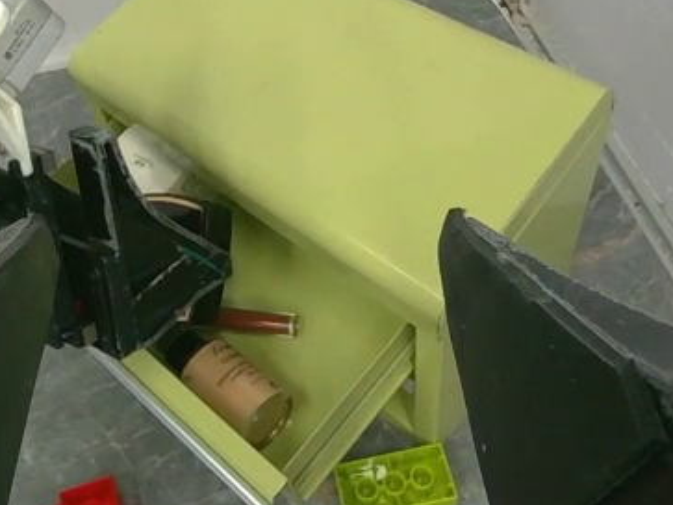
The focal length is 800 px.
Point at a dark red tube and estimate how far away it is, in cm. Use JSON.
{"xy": [251, 322], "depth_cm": 45.8}
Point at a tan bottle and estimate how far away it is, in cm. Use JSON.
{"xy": [232, 387], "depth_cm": 40.7}
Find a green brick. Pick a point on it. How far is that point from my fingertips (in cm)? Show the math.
Where the fingertips would meet: pixel (245, 234), depth ≈ 15.0 cm
Green brick: pixel (395, 483), depth ≈ 45.9 cm
Forward = object depth - fingertip depth = 45.9 - 15.0 = 30.9 cm
Right of the fingertips ≈ 8.3 cm
Down from the fingertips ≈ 17.8 cm
Distance = √(forward² + right² + down²) = √(30.9² + 8.3² + 17.8²) = 36.6 cm
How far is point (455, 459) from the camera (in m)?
0.474
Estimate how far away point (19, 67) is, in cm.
32.7
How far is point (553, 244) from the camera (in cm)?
44.0
